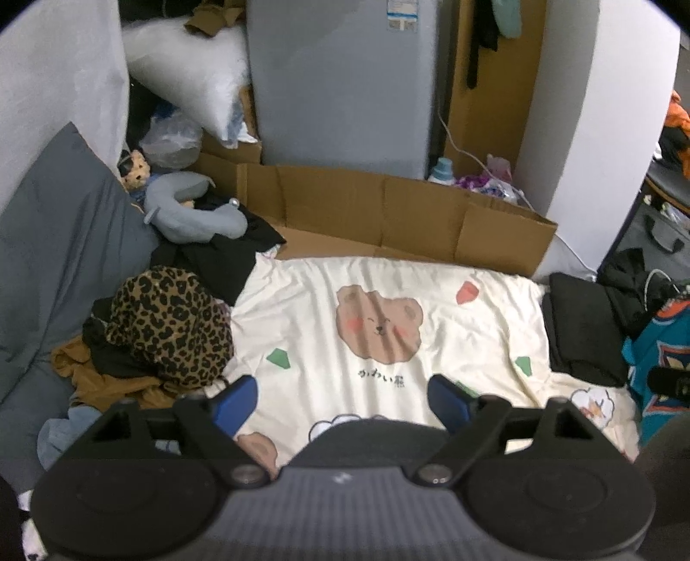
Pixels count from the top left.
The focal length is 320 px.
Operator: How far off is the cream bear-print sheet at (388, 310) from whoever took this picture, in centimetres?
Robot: The camera is 70.7 cm from the cream bear-print sheet at (388, 310).
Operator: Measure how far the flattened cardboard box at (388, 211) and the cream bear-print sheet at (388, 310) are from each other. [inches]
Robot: ~10.8 in
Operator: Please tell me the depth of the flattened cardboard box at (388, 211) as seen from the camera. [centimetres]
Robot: The depth is 79.7 cm.
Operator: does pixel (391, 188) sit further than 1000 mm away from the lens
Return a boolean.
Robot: False
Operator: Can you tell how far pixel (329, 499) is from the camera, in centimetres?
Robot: Around 5.1 cm.
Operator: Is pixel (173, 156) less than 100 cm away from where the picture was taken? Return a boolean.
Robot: True
